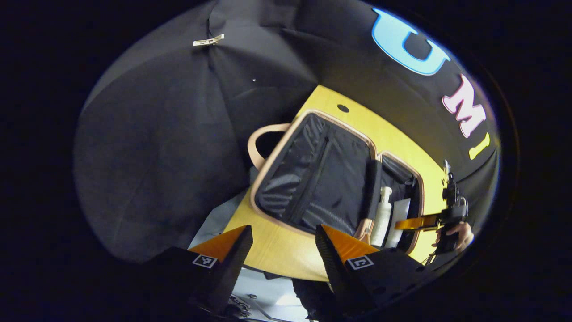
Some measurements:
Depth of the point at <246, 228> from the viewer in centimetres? 12.6 centimetres.
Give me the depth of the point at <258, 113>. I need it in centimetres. Approximately 63.4 centimetres.
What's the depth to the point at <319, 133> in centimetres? Close to 34.0 centimetres.
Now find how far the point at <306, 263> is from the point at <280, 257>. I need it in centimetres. Straight line: 5.5 centimetres.
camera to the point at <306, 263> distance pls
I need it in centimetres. Estimated at 21.9 centimetres.
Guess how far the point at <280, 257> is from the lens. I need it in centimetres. The depth is 21.8 centimetres.
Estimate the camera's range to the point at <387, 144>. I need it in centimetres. It's 50.0 centimetres away.
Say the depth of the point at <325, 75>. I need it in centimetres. Around 50.0 centimetres.
